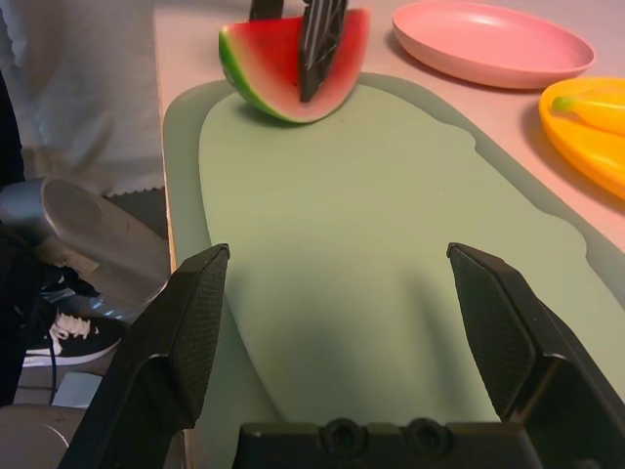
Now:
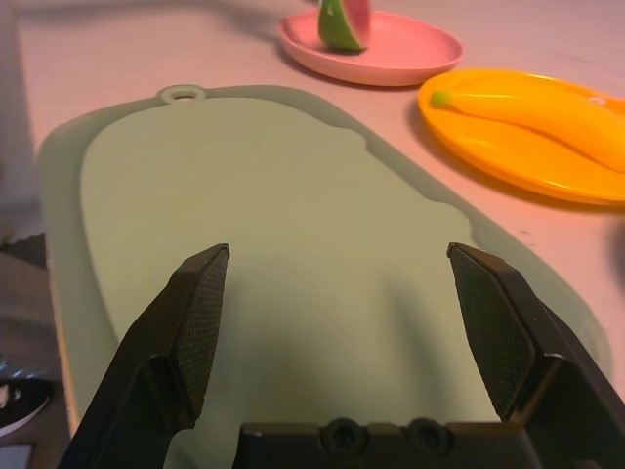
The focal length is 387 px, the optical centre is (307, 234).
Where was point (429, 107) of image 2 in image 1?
[549, 113]
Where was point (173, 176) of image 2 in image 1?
[283, 151]
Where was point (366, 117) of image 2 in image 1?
[478, 117]
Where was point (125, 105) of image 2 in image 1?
hidden
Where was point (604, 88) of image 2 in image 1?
out of view
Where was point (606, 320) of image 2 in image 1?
out of view
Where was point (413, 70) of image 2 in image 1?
[536, 73]
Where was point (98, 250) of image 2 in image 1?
[213, 209]
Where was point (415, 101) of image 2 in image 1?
[535, 105]
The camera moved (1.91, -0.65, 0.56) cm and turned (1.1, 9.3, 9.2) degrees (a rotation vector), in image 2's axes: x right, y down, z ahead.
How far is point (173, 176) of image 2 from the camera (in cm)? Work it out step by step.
Match in image 1: (283, 151)
Lens distortion: small
With the camera's turn undone = (283, 151) rotated by (-1.1, -9.3, -9.2) degrees = (206, 167)
Shift in x = 206 − 173 = 33 px
Pixels from centre = 206 − 307 = -101 px
Depth = (focal length × move right − pixels from centre × move ahead) ÷ shift = (387 × 1.91 − (-101) × 0.56) ÷ 33 = (739.17 − (-56.56)) ÷ 33 = 795.73 ÷ 33 = 24.1 cm
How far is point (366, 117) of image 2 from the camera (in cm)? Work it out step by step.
Match in image 1: (478, 117)
Lens distortion: small
With the camera's turn undone = (478, 117) rotated by (-1.1, -9.3, -9.2) degrees = (388, 111)
Shift in x = 388 − 366 = 22 px
Pixels from centre = 388 − 307 = 81 px
Depth = (focal length × move right − pixels from centre × move ahead) ÷ shift = (387 × 1.91 − 81 × 0.56) ÷ 22 = (739.17 − 45.36) ÷ 22 = 693.81 ÷ 22 = 31.5 cm
